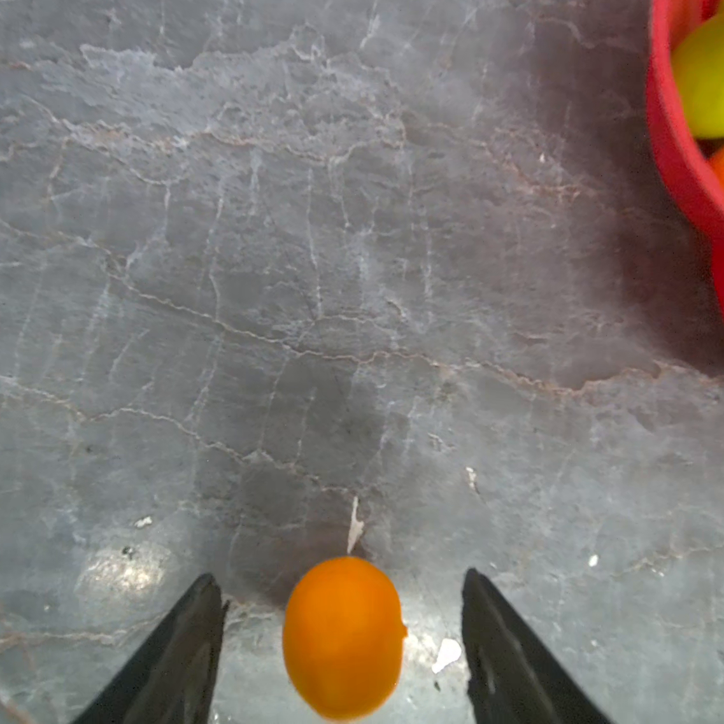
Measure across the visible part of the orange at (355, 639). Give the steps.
Real size ~ 2.9 cm
Edges: (282, 630), (403, 646)
Apparent size = sqrt((403 - 282)**2 + (646 - 630)**2) = 122 px
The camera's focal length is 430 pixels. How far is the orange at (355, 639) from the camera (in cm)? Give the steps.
Distance from the camera = focal length * real size / apparent size = 430 * 2.9 / 122 = 10.2 cm
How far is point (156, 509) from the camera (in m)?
0.120
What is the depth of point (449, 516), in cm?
13.3
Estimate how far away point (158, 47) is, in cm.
12.5
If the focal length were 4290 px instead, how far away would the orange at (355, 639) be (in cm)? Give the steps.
Distance from the camera = focal length * real size / apparent size = 4290 * 2.9 / 122 = 102.0 cm
